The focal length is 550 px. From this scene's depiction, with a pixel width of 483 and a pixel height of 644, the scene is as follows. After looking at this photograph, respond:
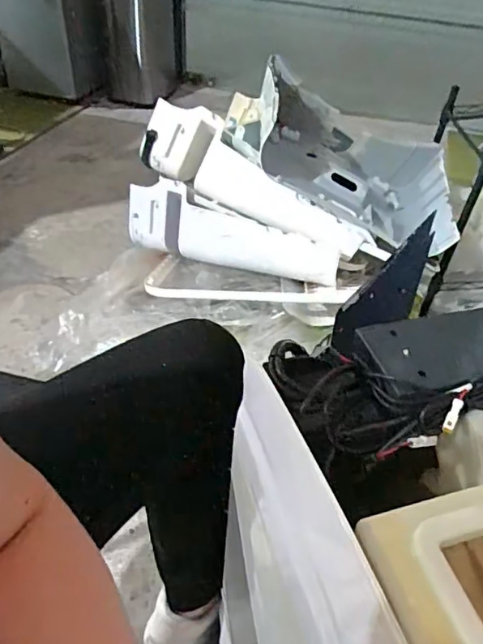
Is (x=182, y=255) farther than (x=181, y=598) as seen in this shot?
Yes

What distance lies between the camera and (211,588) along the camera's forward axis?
746 millimetres

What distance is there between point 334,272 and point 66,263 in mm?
740

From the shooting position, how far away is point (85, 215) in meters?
1.668

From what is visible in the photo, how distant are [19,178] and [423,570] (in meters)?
1.744

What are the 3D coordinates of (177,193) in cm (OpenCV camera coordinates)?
(-15.2, -30.3, 127.1)

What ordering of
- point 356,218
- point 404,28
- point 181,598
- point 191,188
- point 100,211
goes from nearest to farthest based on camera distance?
point 181,598 < point 356,218 < point 191,188 < point 100,211 < point 404,28

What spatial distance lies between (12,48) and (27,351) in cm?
184.5

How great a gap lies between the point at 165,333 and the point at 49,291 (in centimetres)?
90.4

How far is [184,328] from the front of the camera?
62.6cm

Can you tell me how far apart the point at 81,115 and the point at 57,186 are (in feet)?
2.161

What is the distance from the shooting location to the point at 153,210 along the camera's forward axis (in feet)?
4.360

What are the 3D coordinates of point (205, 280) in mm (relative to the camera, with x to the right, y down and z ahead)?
(-90, -105, 1356)

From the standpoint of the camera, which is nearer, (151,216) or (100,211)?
(151,216)

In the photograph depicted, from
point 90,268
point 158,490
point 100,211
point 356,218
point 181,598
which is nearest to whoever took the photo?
point 158,490

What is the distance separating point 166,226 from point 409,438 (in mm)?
1012

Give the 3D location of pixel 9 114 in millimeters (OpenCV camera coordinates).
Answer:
(-900, -803, 2090)

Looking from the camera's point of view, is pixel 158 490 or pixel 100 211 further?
pixel 100 211

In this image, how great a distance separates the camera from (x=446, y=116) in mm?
1361

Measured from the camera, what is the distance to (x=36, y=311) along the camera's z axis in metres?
1.337

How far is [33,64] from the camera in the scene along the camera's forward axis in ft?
7.646

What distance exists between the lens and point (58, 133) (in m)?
2.084

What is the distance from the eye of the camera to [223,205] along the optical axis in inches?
49.23
